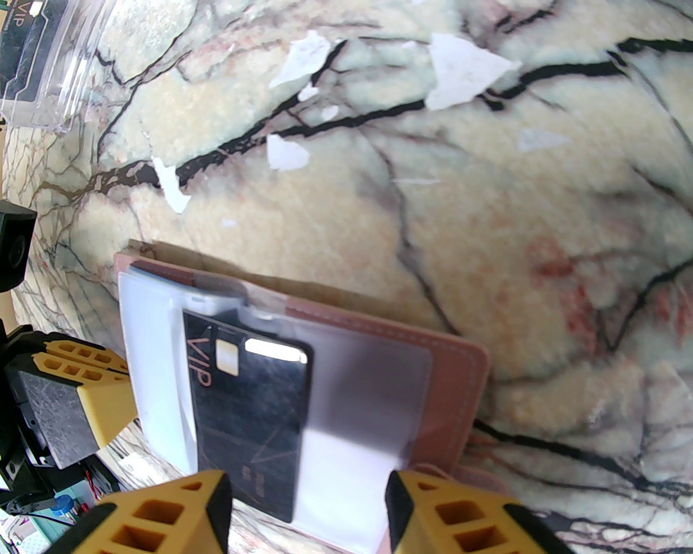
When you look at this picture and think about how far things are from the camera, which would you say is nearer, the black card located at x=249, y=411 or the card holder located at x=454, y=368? the card holder
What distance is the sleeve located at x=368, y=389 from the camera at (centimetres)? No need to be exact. around 9 centimetres
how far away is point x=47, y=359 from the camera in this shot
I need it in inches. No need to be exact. around 6 inches
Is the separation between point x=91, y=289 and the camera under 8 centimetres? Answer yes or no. no
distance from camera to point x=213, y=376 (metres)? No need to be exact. around 0.12 metres
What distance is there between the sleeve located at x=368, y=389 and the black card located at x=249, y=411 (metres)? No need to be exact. around 0.04 metres
